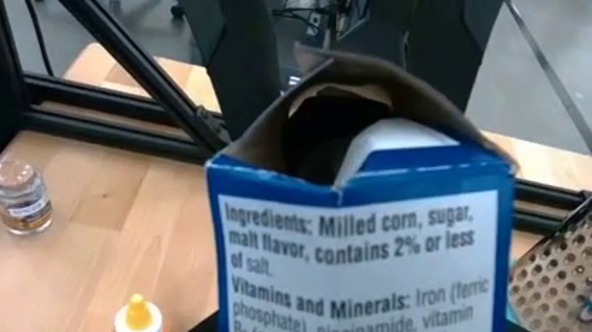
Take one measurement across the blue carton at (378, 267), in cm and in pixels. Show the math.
Physical size ≈ 3.6 cm
Endpoints: (218, 267), (506, 267)
Size in the image = 506 - 218 = 288 px
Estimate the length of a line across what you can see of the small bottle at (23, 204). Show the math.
Physical size ≈ 6.6 cm
Endpoints: (6, 160), (34, 233)
Size in the image = √((34 - 6)² + (233 - 160)²) = 78 px
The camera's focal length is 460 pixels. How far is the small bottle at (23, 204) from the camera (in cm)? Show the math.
Distance = focal length × physical size / size in the image = 460 × 6.6 / 78 = 38.9 cm
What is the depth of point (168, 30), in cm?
218.5
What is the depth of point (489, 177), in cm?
5.3
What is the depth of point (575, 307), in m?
0.40
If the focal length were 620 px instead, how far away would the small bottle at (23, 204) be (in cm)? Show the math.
Distance = focal length × physical size / size in the image = 620 × 6.6 / 78 = 52.5 cm
